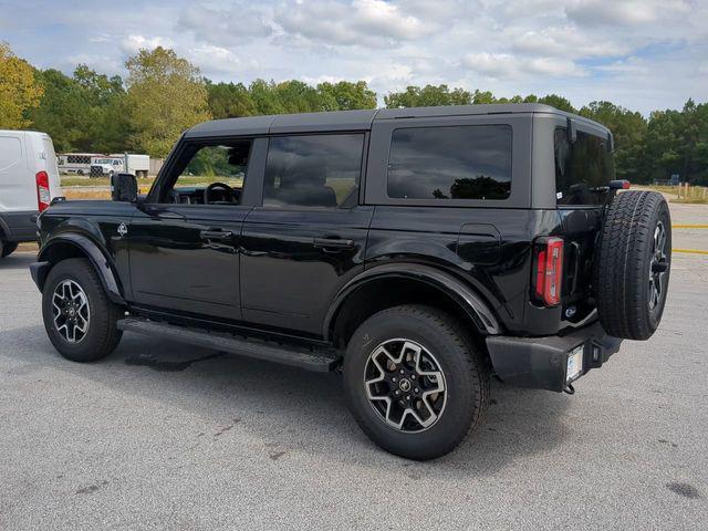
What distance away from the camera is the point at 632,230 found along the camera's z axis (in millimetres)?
3152

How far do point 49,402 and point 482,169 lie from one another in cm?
321

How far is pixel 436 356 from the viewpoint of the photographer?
3.18m

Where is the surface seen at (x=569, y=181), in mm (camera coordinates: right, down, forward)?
(1166, -453, 3289)

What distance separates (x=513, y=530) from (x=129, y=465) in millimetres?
1964

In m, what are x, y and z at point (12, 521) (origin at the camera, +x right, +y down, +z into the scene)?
(-1.51, 1.13, 2.69)

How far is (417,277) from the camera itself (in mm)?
3199

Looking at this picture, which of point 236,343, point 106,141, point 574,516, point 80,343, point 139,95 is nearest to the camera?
point 574,516

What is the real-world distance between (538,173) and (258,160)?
6.14ft

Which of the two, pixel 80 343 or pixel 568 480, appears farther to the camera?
pixel 80 343

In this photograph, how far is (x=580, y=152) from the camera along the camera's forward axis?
3477 mm

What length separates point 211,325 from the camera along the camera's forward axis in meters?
4.25

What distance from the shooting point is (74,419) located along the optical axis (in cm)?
380

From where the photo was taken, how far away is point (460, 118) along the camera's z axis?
10.8 feet

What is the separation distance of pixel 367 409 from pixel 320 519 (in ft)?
2.66

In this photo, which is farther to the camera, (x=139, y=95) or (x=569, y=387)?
(x=139, y=95)

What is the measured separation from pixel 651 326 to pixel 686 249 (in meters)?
10.8

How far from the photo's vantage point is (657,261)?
3479 mm

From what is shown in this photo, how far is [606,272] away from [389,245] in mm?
1150

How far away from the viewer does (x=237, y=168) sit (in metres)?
4.26

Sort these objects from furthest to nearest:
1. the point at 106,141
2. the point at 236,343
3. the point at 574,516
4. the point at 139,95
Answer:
1. the point at 106,141
2. the point at 139,95
3. the point at 236,343
4. the point at 574,516

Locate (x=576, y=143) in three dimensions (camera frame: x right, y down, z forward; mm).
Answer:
(1255, -688, 3416)

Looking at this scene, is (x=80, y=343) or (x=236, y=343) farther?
(x=80, y=343)
